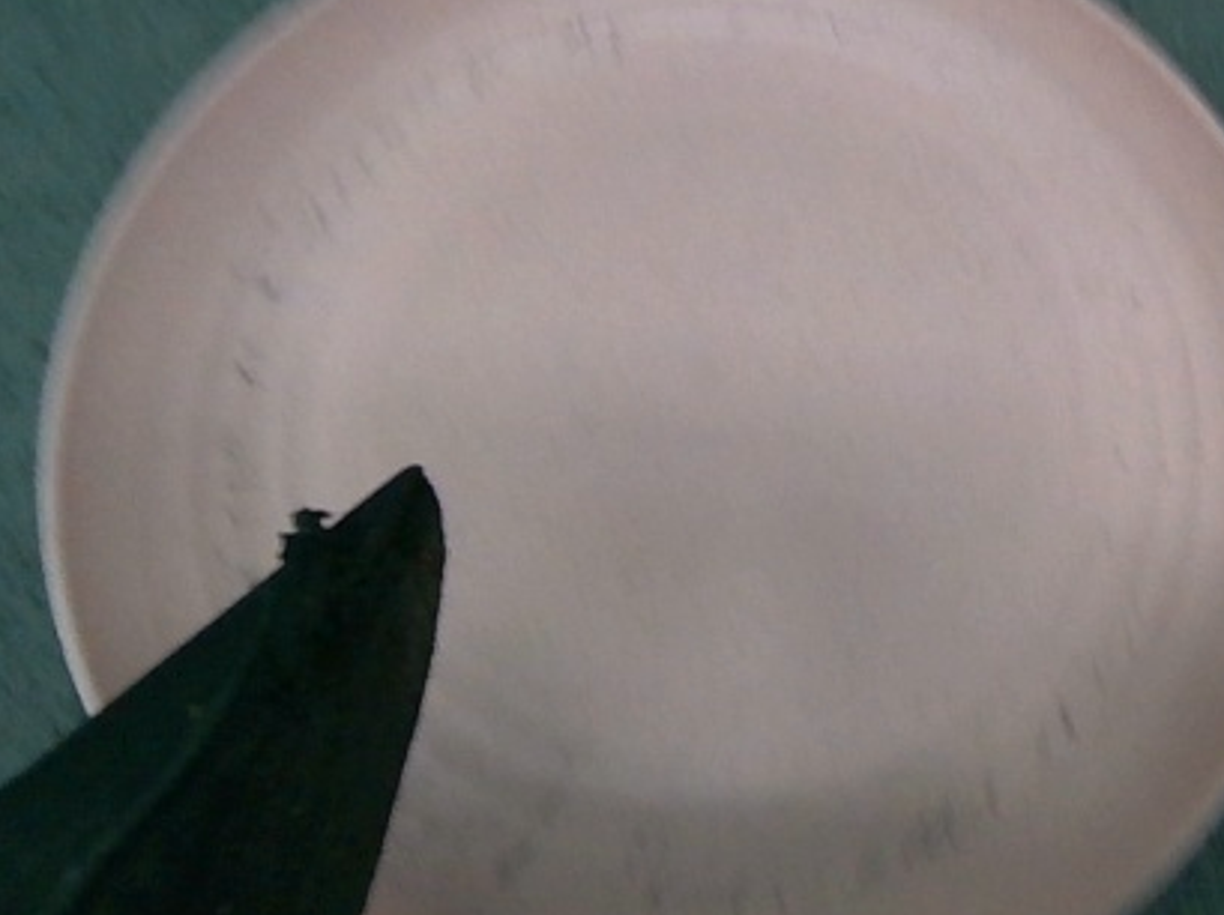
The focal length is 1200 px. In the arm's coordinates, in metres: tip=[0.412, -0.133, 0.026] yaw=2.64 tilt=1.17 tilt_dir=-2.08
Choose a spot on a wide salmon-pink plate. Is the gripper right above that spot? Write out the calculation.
Wide salmon-pink plate: at (821, 309)
Spot straight below the gripper: (811, 837)
Offset right in the picture ≈ 0.001 m
Offset up in the picture ≈ 0.098 m
Picture right, in the arm's axes = (cos(yaw), sin(yaw)) = (cos(2.64), sin(2.64)) = (-0.877, 0.481)
Picture up, in the arm's axes = (-sin(yaw), cos(yaw)) = (-0.481, -0.877)
Move = offset right × picture right + offset up × picture up = 0.001 × (-0.877, 0.481) + 0.098 × (-0.481, -0.877) = (-0.048, -0.085) m
New position = tip + move = (0.412, -0.133) + (-0.048, -0.085) = (0.364, -0.218) m
Length of the move = √((-0.048)² + (-0.085)²) = 0.098 m
Lined up (within 0.02 m)? 0.098 ≥ 0.02, so no
